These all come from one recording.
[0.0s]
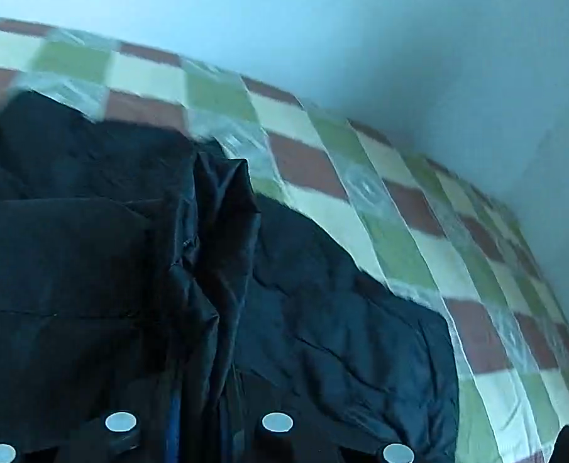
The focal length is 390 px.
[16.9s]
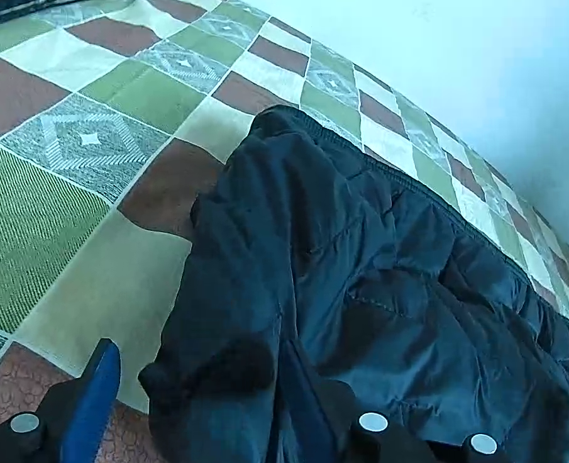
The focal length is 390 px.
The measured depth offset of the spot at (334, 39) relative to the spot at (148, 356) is twenty-four inches.
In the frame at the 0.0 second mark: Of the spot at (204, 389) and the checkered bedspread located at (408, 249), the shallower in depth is the spot at (204, 389).
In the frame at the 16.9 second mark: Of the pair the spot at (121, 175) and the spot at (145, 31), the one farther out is the spot at (145, 31).
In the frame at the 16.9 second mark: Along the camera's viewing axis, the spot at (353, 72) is twenty-nine inches out.
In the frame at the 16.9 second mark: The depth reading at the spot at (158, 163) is eleven inches.
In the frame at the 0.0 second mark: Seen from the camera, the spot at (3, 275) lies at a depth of six inches.
